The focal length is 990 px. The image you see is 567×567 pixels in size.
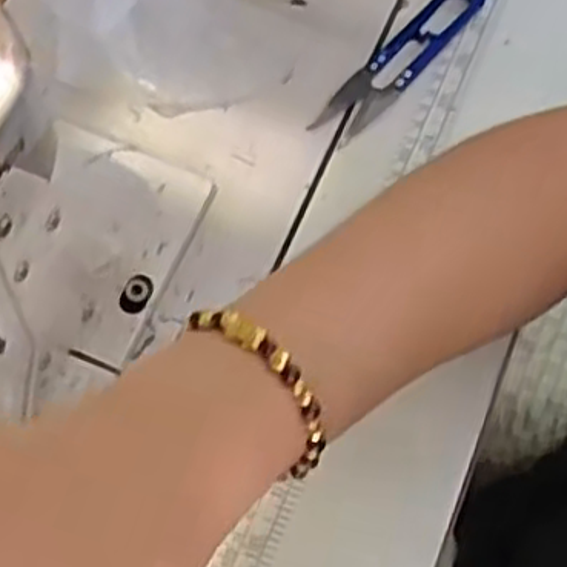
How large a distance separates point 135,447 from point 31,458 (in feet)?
0.08

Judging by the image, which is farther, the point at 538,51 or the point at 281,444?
the point at 538,51

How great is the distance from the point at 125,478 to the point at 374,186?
252 mm

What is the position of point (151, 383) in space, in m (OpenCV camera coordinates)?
(-0.034, 0.025, 0.257)

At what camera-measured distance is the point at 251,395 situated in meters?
0.26

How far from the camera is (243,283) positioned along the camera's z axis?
0.45 m

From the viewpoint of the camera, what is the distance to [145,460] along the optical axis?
24.6 centimetres

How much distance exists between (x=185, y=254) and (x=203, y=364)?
0.19 meters

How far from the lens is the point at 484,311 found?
0.33 metres

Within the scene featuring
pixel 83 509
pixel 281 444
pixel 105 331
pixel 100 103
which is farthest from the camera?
pixel 100 103

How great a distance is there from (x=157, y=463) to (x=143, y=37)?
0.845ft

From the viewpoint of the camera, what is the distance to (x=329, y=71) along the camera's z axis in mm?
488

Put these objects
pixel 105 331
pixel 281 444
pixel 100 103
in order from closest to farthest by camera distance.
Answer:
1. pixel 281 444
2. pixel 105 331
3. pixel 100 103

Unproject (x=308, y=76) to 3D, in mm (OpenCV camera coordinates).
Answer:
(12, -102, 486)

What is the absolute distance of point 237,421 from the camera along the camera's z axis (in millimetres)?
257

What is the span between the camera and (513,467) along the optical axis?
615 mm

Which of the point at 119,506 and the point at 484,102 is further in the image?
the point at 484,102

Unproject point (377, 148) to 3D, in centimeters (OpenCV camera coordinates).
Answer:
(4.5, -6.5, 47.0)

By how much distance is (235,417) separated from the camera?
0.845 feet

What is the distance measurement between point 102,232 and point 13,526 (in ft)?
0.75

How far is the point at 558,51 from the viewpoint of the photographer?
0.48 m

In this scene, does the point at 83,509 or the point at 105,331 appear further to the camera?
the point at 105,331
